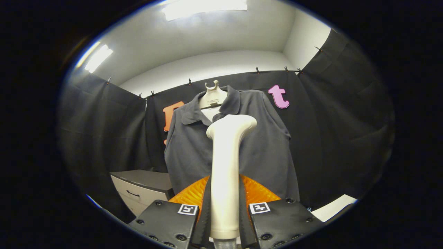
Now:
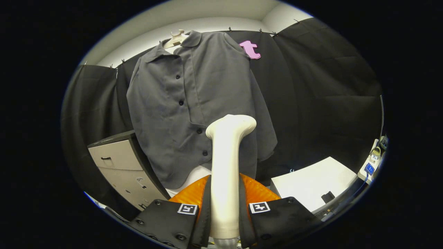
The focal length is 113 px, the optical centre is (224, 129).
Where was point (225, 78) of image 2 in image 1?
[266, 159]
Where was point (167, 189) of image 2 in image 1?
hidden
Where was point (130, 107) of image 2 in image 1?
[169, 171]
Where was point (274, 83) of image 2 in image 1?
[302, 132]
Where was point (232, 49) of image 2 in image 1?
[273, 125]
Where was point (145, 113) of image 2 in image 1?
[185, 179]
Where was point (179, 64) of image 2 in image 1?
hidden
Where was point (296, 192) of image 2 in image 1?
hidden
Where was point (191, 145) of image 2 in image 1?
hidden
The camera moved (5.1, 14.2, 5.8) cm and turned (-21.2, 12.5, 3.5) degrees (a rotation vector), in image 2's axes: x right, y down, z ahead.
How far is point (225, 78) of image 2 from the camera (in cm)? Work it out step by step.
Match in image 1: (266, 159)
Lens distortion: too large to triangulate
Depth ≈ 29.4 cm
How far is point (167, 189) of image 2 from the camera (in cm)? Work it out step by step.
Match in image 1: hidden, so can't triangulate
Depth ≈ 35.7 cm
